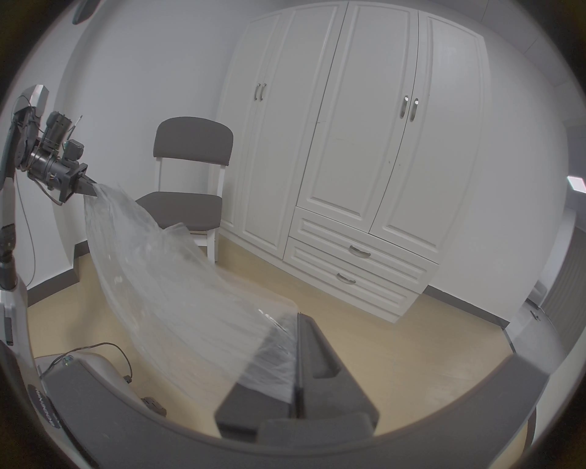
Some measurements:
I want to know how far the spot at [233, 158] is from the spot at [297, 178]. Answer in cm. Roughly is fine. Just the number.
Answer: 49
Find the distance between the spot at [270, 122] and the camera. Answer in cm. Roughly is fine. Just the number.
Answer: 77
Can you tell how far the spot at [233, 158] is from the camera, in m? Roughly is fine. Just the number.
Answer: 0.95
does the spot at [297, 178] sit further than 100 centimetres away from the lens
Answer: No.
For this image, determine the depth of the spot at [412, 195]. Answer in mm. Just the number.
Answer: 575
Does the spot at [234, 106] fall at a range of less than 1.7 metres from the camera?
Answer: Yes.
